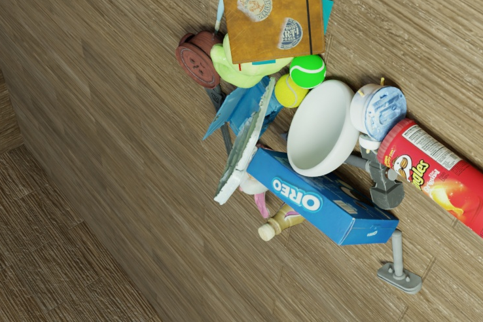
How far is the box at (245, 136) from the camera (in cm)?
112.3
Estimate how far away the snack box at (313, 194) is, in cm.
111.2
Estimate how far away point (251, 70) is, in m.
1.063
